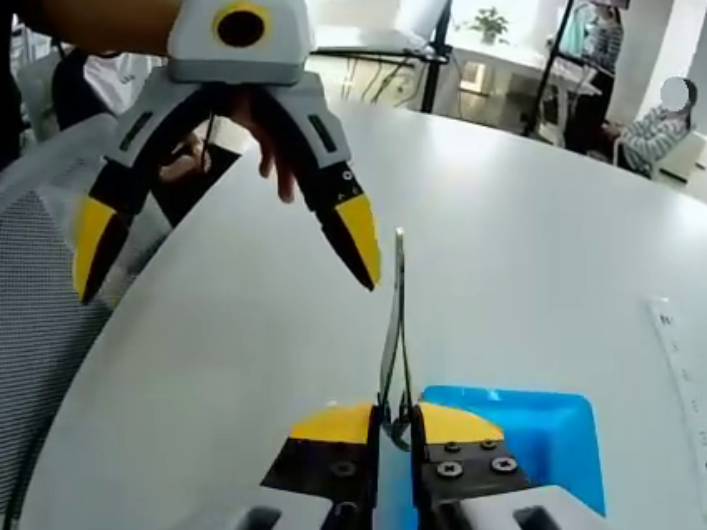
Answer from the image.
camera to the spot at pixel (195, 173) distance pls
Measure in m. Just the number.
0.798
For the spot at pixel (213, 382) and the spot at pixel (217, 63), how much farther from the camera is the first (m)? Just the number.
0.093
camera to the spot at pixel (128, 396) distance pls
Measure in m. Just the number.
0.220
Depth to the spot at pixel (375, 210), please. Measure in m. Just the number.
0.411
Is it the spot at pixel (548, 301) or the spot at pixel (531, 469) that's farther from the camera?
spot at pixel (548, 301)
